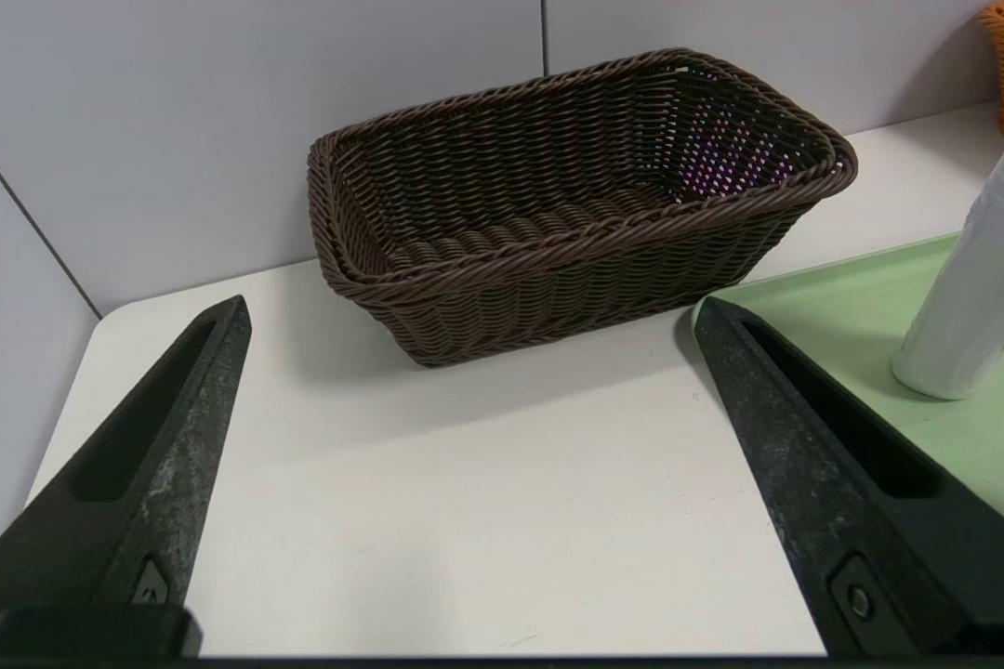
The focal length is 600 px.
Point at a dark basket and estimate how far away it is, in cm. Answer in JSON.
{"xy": [574, 196], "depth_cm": 48.4}
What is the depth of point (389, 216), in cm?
47.2
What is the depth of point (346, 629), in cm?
28.0
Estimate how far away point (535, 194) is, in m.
0.479
